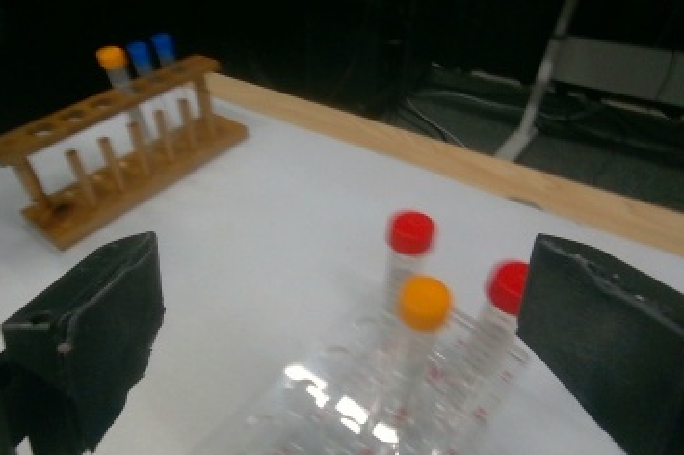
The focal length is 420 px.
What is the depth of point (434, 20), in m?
1.734
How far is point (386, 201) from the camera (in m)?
0.401
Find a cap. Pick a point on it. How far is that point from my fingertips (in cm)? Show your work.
Where the fingertips would meet: pixel (331, 255), depth ~ 11.2 cm
Cap: pixel (424, 297), depth ~ 16.4 cm
Ahead = object depth - fingertip depth = 16.4 - 11.2 = 5.2 cm
Right of the fingertips ~ 4.1 cm
Down from the fingertips ~ 2.0 cm
Total distance = sqrt(ahead**2 + right**2 + down**2) = sqrt(5.2**2 + 4.1**2 + 2.0**2) = 6.9 cm
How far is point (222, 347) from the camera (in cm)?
28.8
